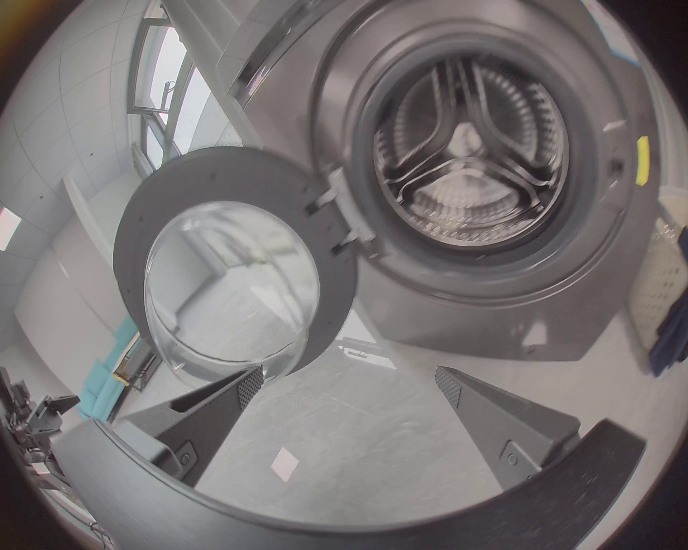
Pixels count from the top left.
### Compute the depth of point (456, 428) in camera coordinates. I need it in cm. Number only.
32

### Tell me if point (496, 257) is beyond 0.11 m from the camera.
yes

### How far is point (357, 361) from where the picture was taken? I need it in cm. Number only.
61

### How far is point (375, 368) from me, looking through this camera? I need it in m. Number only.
0.56

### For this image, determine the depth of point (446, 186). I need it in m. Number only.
0.45

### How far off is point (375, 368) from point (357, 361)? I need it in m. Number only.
0.08

